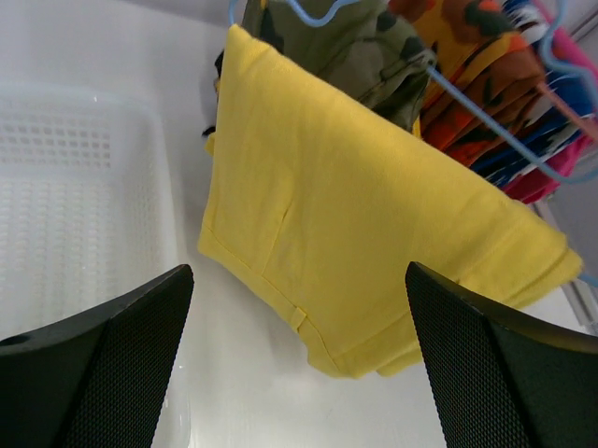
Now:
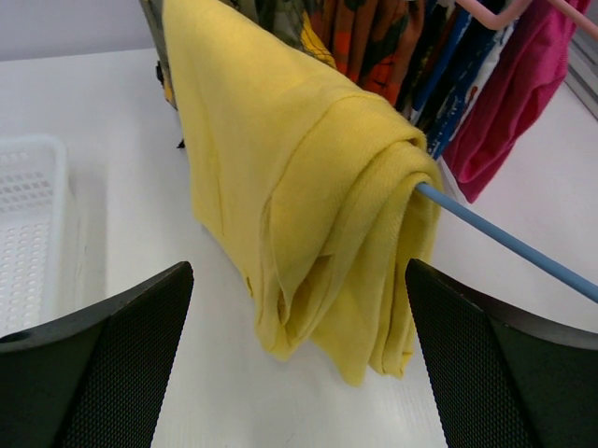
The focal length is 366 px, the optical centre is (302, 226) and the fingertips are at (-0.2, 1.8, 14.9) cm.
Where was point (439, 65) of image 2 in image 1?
[505, 152]
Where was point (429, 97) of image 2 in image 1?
[482, 167]
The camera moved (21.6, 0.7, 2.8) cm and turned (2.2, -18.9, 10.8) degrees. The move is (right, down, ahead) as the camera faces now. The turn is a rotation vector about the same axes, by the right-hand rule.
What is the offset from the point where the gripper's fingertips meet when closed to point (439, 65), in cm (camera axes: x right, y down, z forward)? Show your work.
Same point in image 1: (505, 152)
Lens distortion: small
Corrected for the turn = (505, 152) rotated by (-2.2, 18.9, -10.8) degrees = (678, 87)
Disparity in x = 678 - 439 = 239 px
Pixels from centre = 678 - 302 = 376 px
Depth = (focal length · move right - pixels from centre · move ahead) / disparity = (366 · 21.6 - 376 · 2.8) / 239 = (7905.6 - 1052.8) / 239 = 6852.8 / 239 = 28.7 cm
Right of the camera ≈ 10.9 cm
Down from the camera ≈ -12.8 cm
From the fingertips = (right, down, depth) - fingertips = (10.9, -12.8, 28.7) - (-0.2, 1.8, 14.9) = (11.1, -14.6, 13.8) cm
Would closing now pinch that exact spot? no
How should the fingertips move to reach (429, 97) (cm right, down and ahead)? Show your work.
Same point in image 1: (482, 167)
Lens distortion: small
Corrected for the turn = (482, 167) rotated by (-2.2, 18.9, -10.8) degrees = (647, 114)
Disparity in x = 647 - 429 = 218 px
Pixels from centre = 647 - 302 = 345 px
Depth = (focal length · move right - pixels from centre · move ahead) / disparity = (366 · 21.6 - 345 · 2.8) / 218 = (7905.6 - 966) / 218 = 6939.6 / 218 = 31.8 cm
Right of the camera = (x - centre x) · depth / focal length = (429 - 302) · 31.8 / 366 = 11.0 cm
Down from the camera = (y - centre y) · depth / focal length = (97 - 226) · 31.8 / 366 = -11.2 cm
From the fingertips = (right, down, depth) - fingertips = (11.0, -11.2, 31.8) - (-0.2, 1.8, 14.9) = (11.2, -13.0, 16.9) cm
Would closing now pinch that exact spot? no
